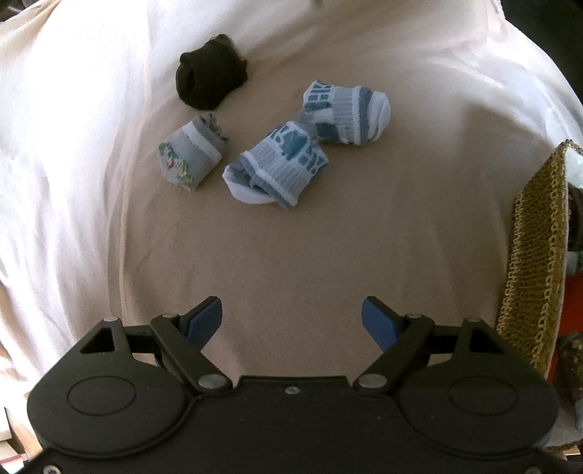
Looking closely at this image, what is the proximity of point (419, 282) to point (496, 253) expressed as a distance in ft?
0.282

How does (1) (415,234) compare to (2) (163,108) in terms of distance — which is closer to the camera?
(1) (415,234)

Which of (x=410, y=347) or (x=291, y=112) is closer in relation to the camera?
(x=410, y=347)

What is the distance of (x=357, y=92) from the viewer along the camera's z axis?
0.185 metres

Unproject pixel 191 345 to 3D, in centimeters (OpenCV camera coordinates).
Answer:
(-3.2, 3.2, 7.6)

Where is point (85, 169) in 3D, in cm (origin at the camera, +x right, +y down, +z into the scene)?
(-26.4, -9.4, 25.6)

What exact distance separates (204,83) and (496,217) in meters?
0.312

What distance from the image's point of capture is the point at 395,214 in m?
0.211

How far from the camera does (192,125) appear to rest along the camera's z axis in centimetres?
20.4

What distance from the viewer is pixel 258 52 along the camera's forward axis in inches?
10.00

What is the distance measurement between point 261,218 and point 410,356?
17.3 cm

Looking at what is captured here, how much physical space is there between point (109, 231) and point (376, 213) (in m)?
0.266

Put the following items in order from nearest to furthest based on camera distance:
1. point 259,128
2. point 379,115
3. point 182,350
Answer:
point 182,350, point 379,115, point 259,128

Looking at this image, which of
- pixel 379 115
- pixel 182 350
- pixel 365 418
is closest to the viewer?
pixel 365 418

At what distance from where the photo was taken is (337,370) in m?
0.190

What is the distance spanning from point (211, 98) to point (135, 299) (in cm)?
21.4

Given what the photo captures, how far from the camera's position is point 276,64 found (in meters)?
0.254

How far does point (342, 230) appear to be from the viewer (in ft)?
0.699

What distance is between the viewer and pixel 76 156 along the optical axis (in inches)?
10.17

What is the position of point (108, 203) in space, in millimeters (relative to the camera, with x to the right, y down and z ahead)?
(-206, -45, 246)

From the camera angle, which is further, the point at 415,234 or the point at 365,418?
the point at 415,234

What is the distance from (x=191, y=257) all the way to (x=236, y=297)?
2.12 inches

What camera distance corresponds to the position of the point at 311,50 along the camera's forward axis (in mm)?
252
